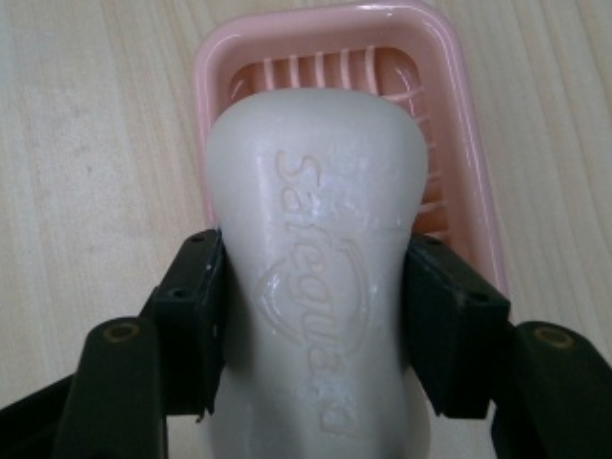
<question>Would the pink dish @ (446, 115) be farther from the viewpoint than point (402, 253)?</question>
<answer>Yes.</answer>
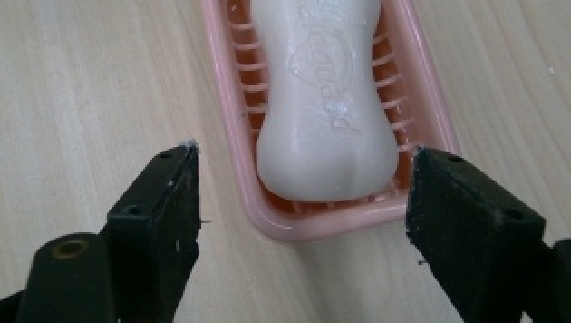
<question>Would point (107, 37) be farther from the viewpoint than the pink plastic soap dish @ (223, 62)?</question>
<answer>Yes.</answer>
